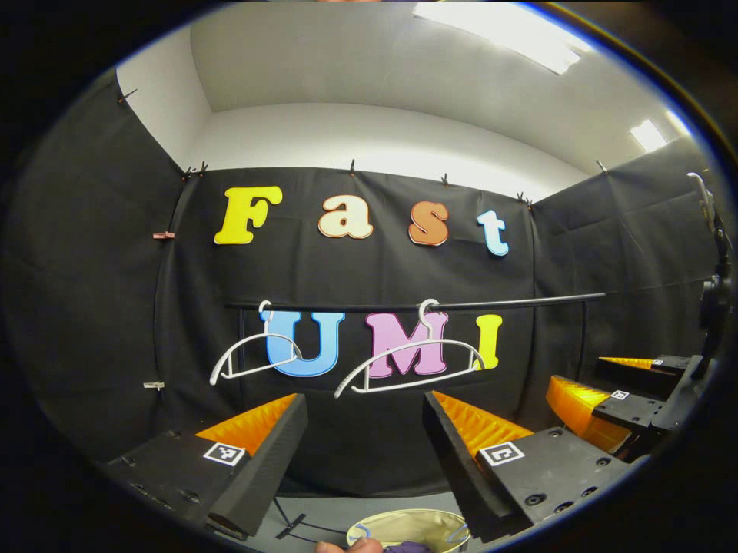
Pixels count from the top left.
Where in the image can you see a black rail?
(x=512, y=303)
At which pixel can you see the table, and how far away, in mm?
I don't see the table anywhere in the frame.
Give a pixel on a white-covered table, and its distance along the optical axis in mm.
I can't find the white-covered table in this picture.
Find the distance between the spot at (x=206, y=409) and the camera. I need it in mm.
721 millimeters.
